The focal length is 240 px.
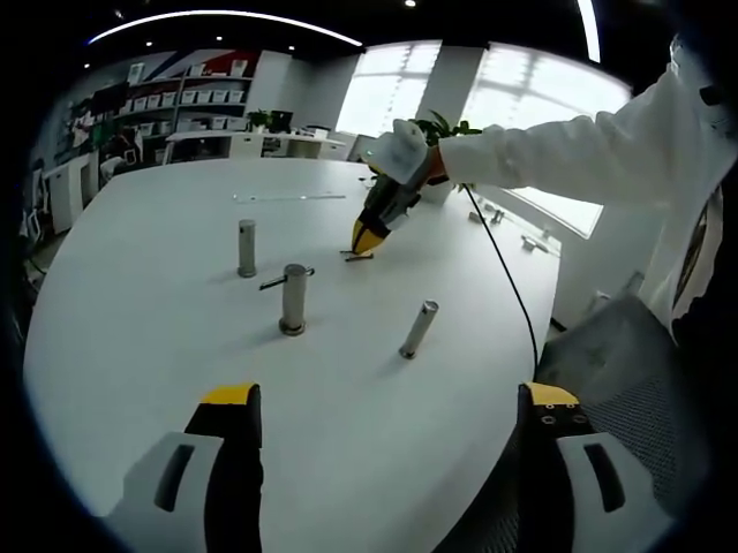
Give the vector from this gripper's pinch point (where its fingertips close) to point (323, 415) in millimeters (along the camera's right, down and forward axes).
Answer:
(-50, 43, 46)

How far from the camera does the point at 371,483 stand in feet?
0.412

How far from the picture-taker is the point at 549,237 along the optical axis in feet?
4.663

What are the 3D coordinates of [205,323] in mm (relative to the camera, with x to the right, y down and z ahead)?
(-173, 40, 188)

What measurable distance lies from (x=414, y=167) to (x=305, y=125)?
17.762ft

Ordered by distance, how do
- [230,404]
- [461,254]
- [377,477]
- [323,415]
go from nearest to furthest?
[230,404]
[377,477]
[323,415]
[461,254]

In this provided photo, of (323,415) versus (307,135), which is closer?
(323,415)

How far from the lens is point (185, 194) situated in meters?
0.404

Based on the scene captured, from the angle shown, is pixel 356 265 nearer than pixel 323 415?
No

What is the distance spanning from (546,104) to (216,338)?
2918 mm

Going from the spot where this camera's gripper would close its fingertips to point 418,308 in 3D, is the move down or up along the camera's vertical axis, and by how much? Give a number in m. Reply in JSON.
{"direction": "up", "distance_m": 0.024}

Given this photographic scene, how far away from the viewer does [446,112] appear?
2278mm

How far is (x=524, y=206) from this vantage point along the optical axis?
6.696 ft

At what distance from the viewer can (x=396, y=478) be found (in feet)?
0.434

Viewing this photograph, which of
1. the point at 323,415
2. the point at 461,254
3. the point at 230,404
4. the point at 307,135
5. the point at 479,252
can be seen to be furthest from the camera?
the point at 307,135

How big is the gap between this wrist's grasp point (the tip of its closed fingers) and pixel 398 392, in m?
0.093

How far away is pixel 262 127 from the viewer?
244.4 cm

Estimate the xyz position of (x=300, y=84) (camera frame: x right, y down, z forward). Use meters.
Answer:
(-1.849, -4.320, 3.808)

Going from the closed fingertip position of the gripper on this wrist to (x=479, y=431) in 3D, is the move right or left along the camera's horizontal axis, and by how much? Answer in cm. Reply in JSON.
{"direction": "right", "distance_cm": 8.3}

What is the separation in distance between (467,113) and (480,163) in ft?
8.833

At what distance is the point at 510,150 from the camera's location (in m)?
0.251

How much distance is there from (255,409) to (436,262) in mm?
410

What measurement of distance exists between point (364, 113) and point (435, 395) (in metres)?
4.148

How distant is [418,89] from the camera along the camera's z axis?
2.530 m

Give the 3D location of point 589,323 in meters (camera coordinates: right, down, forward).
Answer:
(0.296, 0.060, 0.257)

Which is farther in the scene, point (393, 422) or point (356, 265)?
point (356, 265)

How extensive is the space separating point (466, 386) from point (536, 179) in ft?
0.892
